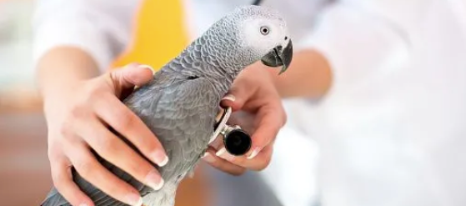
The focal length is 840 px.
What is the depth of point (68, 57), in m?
0.840
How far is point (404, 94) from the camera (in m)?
0.979
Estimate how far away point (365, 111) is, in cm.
98.8
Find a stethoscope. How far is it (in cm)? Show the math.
Location: (231, 135)
Opposite edges: (219, 118), (245, 153)
Size in the image = √((245 - 219)² + (153 - 118)²) = 44 px
True size ≈ 3.5 cm
Depth = focal length × true size / size in the image = 840 × 3.5 / 44 = 66.8 cm
